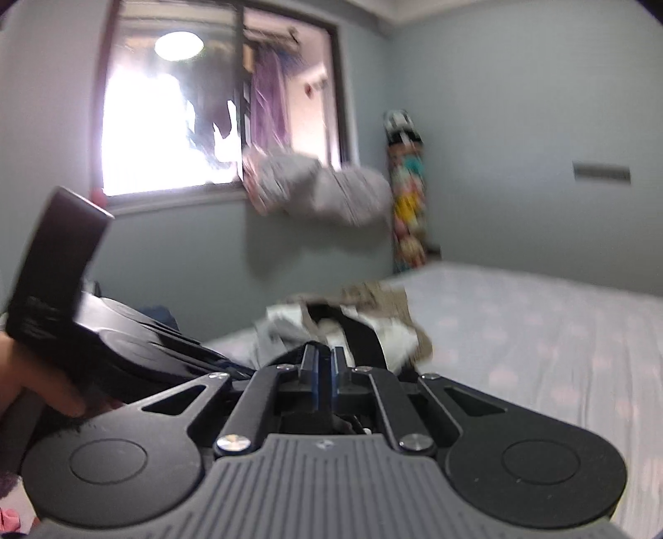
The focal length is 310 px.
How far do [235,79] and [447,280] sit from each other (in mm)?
1534

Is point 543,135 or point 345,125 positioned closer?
point 543,135

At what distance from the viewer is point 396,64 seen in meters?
1.93

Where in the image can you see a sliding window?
(216, 103)

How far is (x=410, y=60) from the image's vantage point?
1.84 meters

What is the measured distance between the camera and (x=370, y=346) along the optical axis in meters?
0.57

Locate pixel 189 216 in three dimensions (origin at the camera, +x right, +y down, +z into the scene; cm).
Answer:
(-62.5, -29.8, 132.0)

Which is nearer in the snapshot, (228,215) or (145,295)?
(145,295)

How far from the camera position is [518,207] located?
1613 millimetres

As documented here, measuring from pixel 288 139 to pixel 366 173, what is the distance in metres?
0.72

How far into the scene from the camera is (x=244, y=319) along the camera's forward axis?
1.58 meters

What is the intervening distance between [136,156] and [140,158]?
0.03m

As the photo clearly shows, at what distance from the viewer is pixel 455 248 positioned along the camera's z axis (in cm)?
200.6

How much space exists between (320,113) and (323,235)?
1.08 metres

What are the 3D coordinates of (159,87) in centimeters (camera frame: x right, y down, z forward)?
(-86.2, -99.7, 121.4)

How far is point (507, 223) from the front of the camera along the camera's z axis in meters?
1.69

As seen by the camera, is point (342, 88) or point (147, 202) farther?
point (342, 88)

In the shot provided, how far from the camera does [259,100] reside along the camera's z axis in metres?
2.01
